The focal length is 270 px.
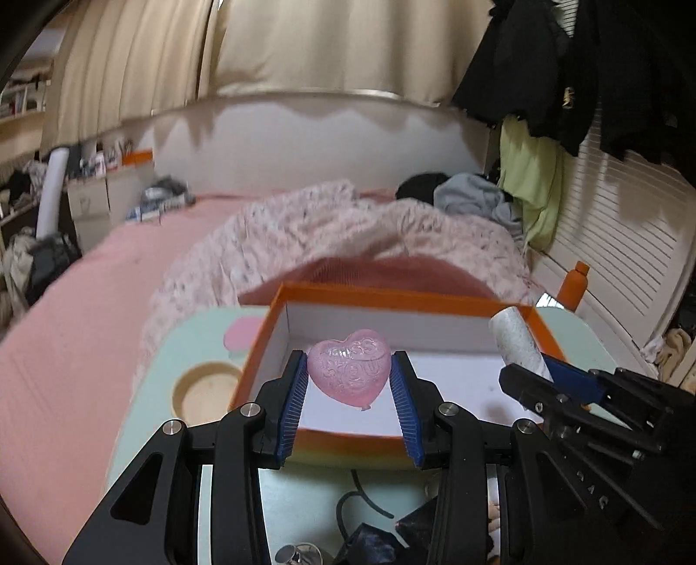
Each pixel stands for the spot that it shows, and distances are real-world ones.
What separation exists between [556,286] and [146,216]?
1776 millimetres

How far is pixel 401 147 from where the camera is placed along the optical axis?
1.166 metres

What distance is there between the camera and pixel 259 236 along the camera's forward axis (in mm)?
781

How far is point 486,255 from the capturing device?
743 millimetres

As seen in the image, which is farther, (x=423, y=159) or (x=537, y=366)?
(x=423, y=159)

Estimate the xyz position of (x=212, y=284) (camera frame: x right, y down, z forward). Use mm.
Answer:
(-308, -17, 561)

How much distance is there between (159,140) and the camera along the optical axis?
3.410 feet

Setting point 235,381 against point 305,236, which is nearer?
point 235,381

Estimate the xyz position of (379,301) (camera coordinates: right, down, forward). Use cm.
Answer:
(2.7, 0.8, 22.5)

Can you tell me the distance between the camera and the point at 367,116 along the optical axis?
108.2cm

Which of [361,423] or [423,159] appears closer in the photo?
[361,423]

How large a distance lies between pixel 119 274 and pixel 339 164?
107.4cm

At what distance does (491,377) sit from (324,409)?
16.3 centimetres

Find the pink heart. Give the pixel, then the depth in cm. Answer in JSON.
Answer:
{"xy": [348, 369], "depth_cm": 11.0}

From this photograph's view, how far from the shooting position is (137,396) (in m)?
0.178

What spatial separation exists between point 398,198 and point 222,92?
1057mm

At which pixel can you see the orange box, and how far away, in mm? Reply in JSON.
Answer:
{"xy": [434, 301], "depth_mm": 223}

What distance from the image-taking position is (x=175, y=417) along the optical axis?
173 mm

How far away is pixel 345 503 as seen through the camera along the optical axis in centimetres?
13.8
